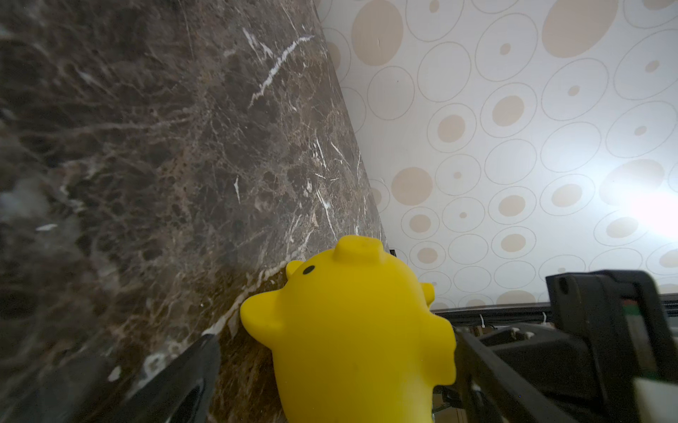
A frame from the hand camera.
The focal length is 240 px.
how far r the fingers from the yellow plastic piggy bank 16 mm
